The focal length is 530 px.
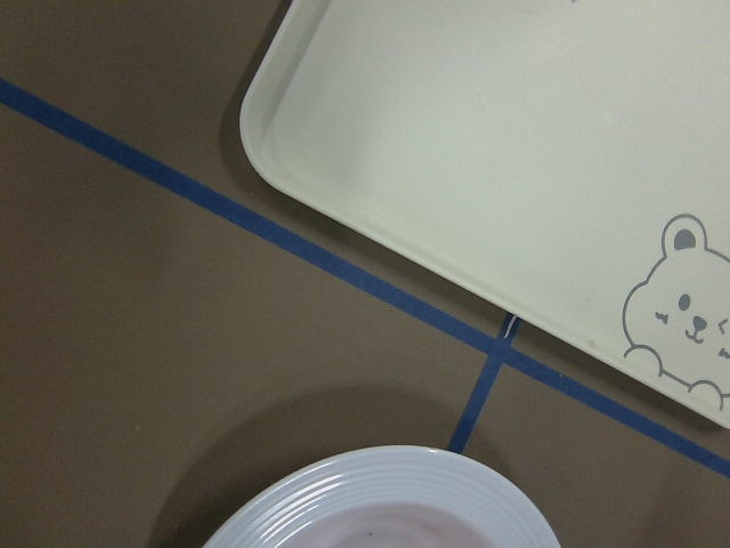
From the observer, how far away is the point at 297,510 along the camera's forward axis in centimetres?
24.2

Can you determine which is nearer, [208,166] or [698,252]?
[208,166]

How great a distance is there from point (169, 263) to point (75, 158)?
64 mm

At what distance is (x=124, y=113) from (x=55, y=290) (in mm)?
89

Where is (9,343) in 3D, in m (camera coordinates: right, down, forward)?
(-0.163, 0.030, 0.242)

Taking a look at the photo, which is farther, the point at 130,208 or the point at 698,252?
the point at 698,252

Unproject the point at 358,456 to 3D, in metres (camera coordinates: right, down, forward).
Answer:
(-0.003, 0.083, 0.247)

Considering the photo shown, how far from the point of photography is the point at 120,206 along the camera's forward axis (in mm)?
253

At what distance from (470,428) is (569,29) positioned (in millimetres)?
240

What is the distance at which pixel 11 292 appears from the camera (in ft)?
0.793

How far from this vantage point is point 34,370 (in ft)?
0.801

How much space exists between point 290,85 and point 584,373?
9.28 inches

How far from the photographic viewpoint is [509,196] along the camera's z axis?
0.991 feet

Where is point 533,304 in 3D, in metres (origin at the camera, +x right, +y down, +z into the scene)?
(0.097, 0.016, 0.306)

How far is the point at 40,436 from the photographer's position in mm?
245

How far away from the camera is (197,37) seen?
0.260 metres

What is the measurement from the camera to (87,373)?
250 mm

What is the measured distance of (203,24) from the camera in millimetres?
261

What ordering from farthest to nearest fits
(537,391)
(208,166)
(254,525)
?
1. (537,391)
2. (208,166)
3. (254,525)

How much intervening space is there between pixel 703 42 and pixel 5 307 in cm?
42.5

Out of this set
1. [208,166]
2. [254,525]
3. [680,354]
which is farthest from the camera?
[680,354]

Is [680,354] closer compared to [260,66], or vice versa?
[260,66]

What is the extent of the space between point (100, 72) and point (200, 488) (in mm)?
206
